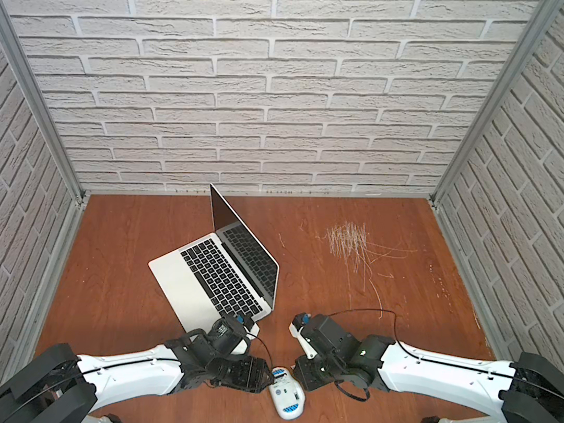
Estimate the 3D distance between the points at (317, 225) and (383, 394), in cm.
50.1
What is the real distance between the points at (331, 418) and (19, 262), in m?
0.829
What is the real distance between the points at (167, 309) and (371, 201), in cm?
73.1
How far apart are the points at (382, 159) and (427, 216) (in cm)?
23.7
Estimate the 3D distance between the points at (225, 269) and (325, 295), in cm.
27.6
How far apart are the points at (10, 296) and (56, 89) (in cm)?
53.8
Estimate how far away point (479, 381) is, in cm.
48.6
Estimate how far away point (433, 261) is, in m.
1.079
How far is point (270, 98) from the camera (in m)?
1.009
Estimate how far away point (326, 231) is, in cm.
114.1
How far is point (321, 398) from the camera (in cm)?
84.6
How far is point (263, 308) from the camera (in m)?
0.963
